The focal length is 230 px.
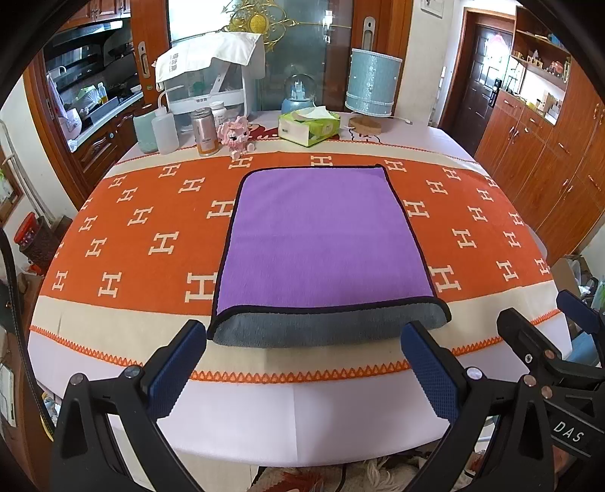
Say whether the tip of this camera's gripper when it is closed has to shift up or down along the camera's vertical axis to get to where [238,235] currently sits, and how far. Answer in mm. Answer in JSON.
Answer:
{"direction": "up", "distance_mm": 66}

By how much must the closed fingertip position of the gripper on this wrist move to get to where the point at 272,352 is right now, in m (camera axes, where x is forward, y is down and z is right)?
(0.111, 0.071, -0.031)

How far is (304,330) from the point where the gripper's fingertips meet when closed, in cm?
11.7

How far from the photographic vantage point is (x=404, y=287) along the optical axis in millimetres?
288

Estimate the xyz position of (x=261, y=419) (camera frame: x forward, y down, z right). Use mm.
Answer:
(197, 169, -41)

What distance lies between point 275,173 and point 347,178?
137 mm

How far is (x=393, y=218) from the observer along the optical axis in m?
0.37

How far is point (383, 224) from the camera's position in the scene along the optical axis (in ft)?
1.17

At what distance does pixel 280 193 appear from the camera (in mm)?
390

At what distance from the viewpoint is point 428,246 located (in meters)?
0.34

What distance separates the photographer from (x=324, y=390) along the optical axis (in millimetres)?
218

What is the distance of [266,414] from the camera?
0.656 ft

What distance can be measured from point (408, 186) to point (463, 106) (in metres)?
3.22

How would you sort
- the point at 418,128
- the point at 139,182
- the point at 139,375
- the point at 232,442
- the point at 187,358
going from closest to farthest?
the point at 139,375
the point at 187,358
the point at 232,442
the point at 139,182
the point at 418,128

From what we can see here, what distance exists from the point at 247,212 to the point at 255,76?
53.7 cm

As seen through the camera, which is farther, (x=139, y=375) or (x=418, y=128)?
(x=418, y=128)

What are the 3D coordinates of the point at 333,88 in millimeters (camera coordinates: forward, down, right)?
(674, -605, 116)

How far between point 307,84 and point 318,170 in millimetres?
331

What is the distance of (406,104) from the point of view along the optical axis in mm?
657

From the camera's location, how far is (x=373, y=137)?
570 mm

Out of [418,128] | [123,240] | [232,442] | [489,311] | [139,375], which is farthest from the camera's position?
[418,128]

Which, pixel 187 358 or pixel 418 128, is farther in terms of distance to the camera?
pixel 418 128

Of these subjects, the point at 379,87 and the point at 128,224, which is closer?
the point at 128,224

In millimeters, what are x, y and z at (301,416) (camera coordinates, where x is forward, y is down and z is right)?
(201, 166, 1)

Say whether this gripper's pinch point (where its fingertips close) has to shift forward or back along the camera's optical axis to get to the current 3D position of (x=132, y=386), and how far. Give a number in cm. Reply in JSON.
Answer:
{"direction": "back", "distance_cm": 7.5}

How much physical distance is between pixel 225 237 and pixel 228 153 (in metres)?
0.27

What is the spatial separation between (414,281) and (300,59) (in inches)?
30.26
